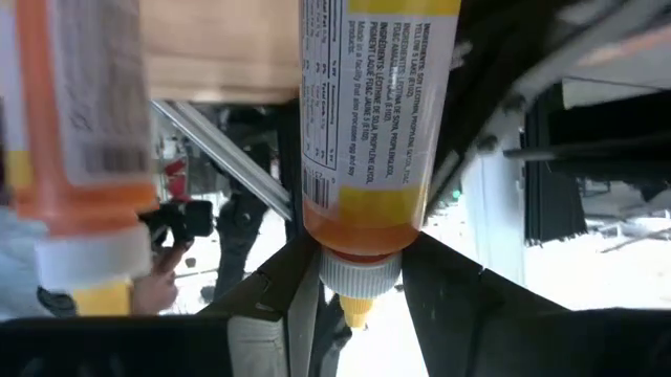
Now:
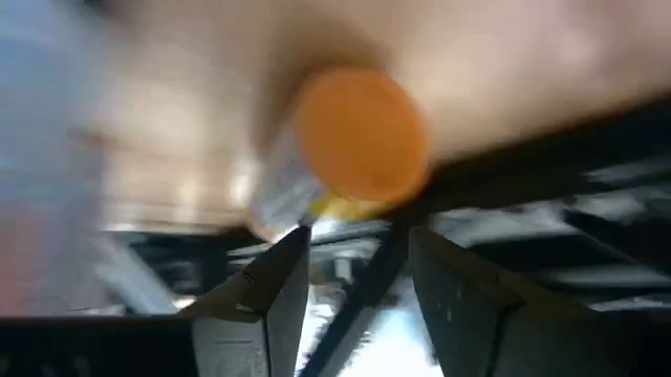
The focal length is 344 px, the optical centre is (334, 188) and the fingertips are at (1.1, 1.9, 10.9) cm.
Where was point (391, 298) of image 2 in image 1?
[486, 140]
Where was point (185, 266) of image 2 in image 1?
[270, 137]
